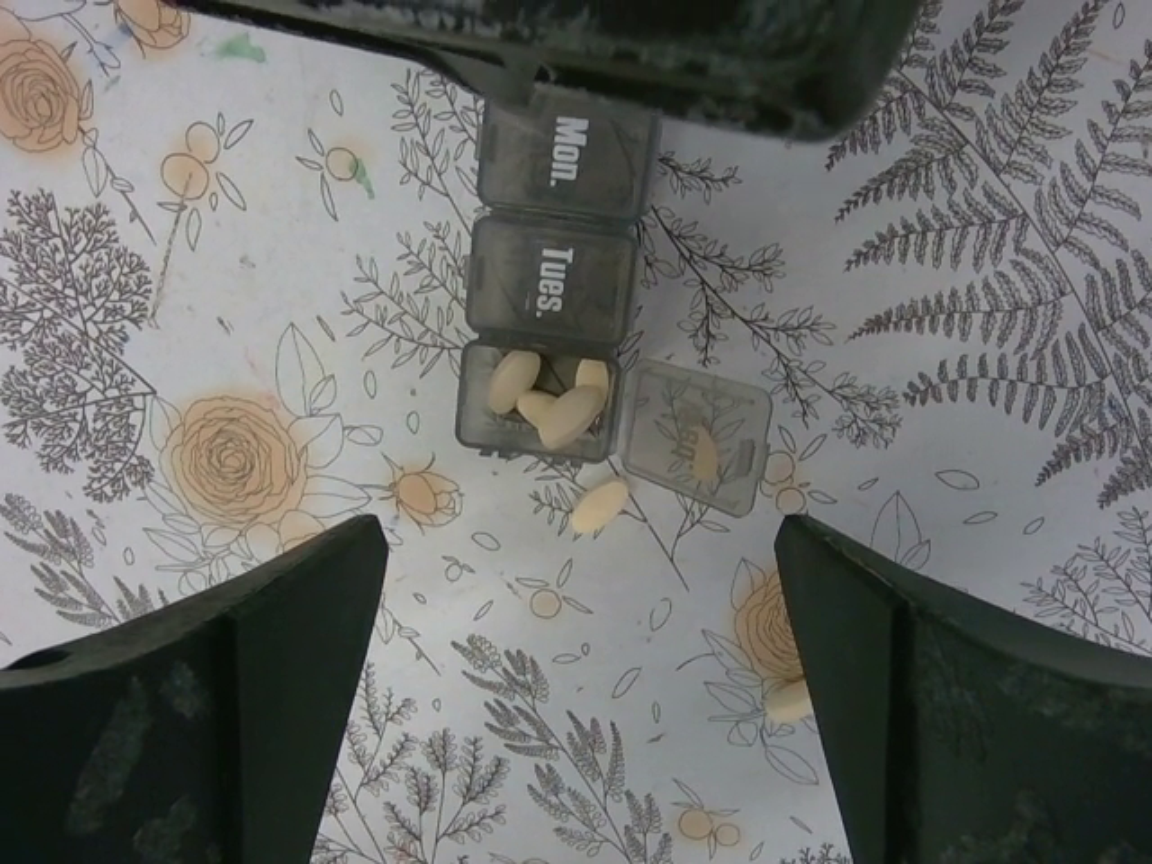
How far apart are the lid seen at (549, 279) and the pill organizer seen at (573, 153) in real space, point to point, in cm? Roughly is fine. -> Estimated: 3 cm.
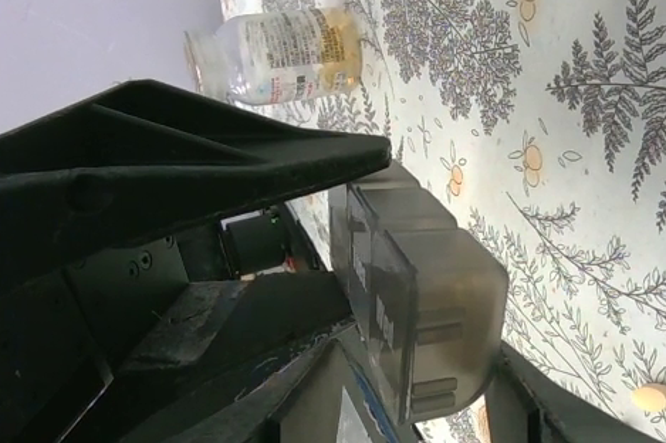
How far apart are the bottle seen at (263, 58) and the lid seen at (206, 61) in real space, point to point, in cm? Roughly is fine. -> Estimated: 3 cm.
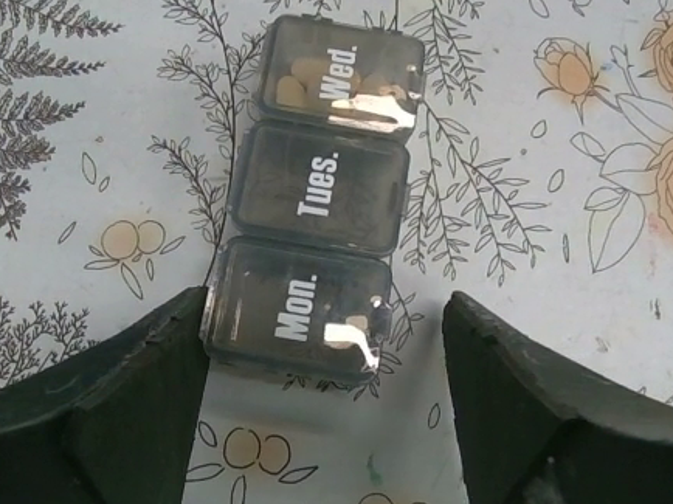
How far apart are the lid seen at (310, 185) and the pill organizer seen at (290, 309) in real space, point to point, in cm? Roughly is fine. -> Estimated: 3 cm.
